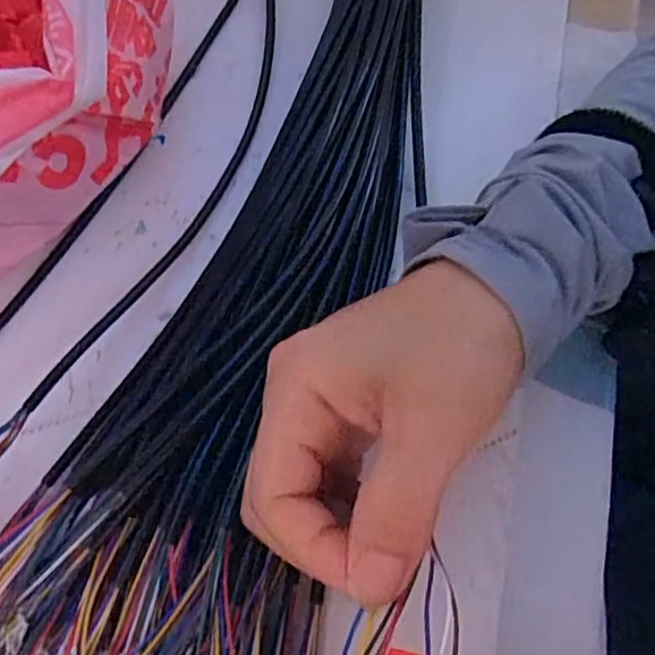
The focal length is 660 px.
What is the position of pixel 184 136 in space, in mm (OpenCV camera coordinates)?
(-73, -98, 331)

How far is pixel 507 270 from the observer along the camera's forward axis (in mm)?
202

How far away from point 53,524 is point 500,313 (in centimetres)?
17.3

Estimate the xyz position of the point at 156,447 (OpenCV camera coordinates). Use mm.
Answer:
(-63, 43, 244)

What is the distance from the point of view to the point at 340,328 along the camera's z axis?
0.663 feet

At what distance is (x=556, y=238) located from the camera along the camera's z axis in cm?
20.9

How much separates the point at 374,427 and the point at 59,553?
0.125 meters

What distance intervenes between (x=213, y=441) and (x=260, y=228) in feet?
0.311

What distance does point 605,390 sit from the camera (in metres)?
0.295

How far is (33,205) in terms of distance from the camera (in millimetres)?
276

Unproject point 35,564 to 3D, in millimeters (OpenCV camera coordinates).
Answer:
(-104, 84, 237)

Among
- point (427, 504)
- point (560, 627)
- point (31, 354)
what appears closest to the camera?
point (427, 504)

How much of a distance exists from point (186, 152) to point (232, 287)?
9.1cm

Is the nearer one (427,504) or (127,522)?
(427,504)

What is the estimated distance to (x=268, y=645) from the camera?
23.7cm

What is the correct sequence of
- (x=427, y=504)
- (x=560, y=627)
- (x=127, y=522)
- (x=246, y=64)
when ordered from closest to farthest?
(x=427, y=504) → (x=127, y=522) → (x=560, y=627) → (x=246, y=64)

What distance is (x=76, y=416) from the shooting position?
284mm

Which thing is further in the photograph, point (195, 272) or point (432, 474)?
point (195, 272)

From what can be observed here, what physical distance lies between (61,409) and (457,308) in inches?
7.17

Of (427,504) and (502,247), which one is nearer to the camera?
(427,504)

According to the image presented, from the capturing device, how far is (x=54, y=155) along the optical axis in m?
0.267

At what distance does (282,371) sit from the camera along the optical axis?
19.4 centimetres

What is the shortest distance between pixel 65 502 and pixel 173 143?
18.1cm
